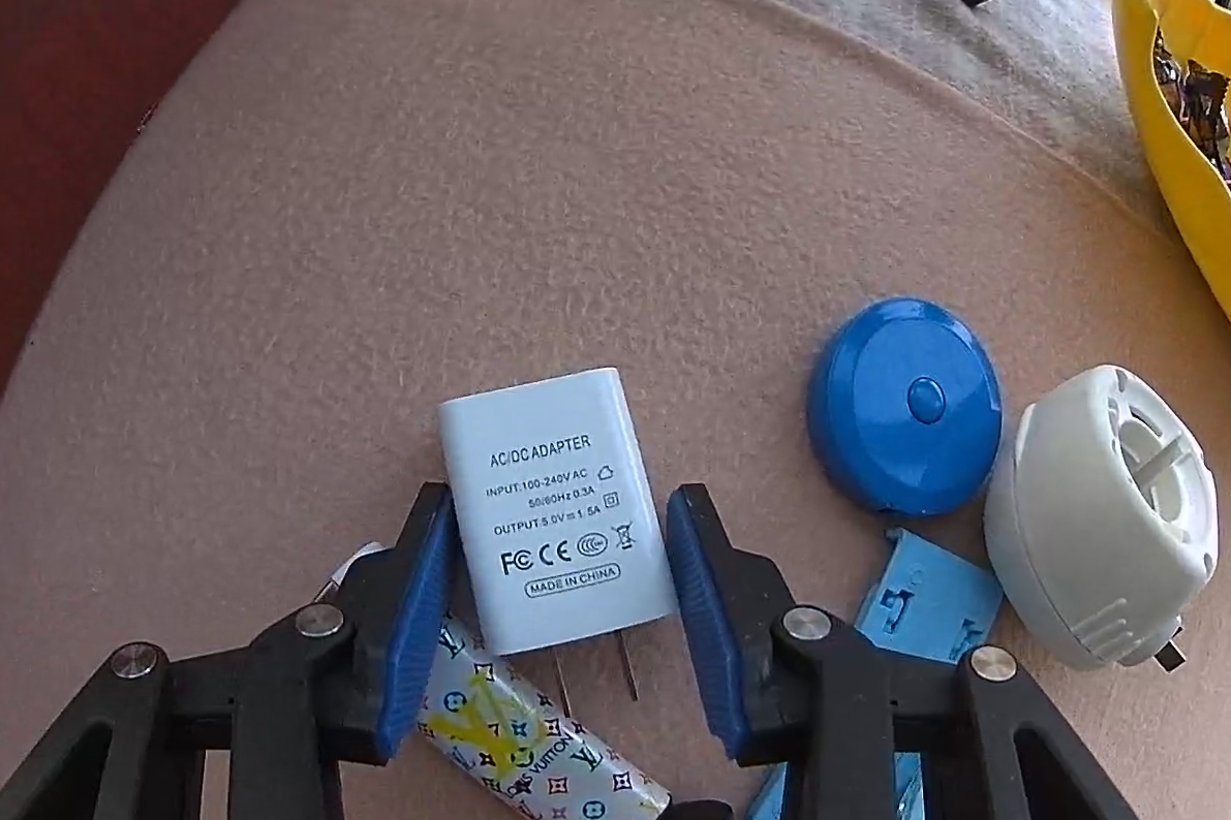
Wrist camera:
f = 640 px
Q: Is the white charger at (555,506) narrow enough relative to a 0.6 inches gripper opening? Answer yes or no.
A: no
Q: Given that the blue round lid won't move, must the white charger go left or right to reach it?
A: right
